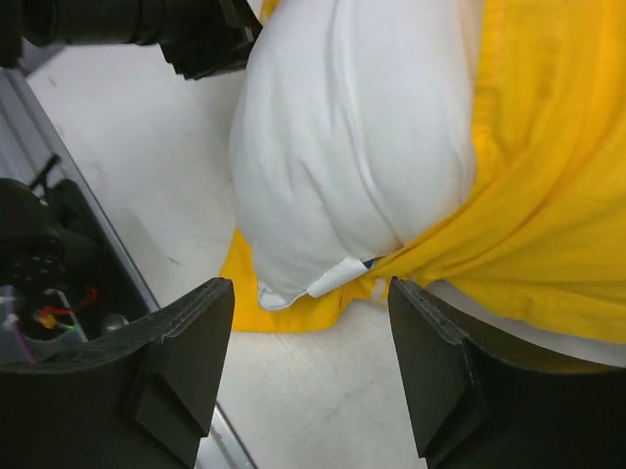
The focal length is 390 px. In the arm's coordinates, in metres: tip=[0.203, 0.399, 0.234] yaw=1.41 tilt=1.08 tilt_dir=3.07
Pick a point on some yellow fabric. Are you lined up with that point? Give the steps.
Yellow fabric: pixel (533, 244)
Spot straight below the gripper: (342, 298)
Gap right in the image ≈ 0.112 m
Gap up in the image ≈ 0.023 m
Image right, in the arm's axes = (cos(yaw), sin(yaw)) = (cos(1.41), sin(1.41)) = (0.160, 0.987)
Image up, in the arm's axes = (-sin(yaw), cos(yaw)) = (-0.987, 0.160)
Move = gap right · image right + gap up · image up = 0.112 · (0.160, 0.987) + 0.023 · (-0.987, 0.160) = (-0.005, 0.114) m
Target = tip + move = (0.203, 0.399) + (-0.005, 0.114) = (0.198, 0.513) m
Distance to move = √((-0.005)² + 0.114²) = 0.114 m
Lined up (within 0.02 m)? 0.114 ≥ 0.02, so no
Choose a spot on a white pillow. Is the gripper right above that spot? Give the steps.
White pillow: pixel (353, 156)
Spot straight below the gripper: (342, 298)
Gap right in the image ≈ 0.018 m
Gap up in the image ≈ 0.073 m
Image right, in the arm's axes = (cos(yaw), sin(yaw)) = (cos(1.41), sin(1.41)) = (0.160, 0.987)
Image up, in the arm's axes = (-sin(yaw), cos(yaw)) = (-0.987, 0.160)
Move = gap right · image right + gap up · image up = 0.018 · (0.160, 0.987) + 0.073 · (-0.987, 0.160) = (-0.069, 0.029) m
Target = tip + move = (0.203, 0.399) + (-0.069, 0.029) = (0.134, 0.428) m
Distance to move = √((-0.069)² + 0.029²) = 0.075 m
Lined up (within 0.02 m)? 0.075 ≥ 0.02, so no
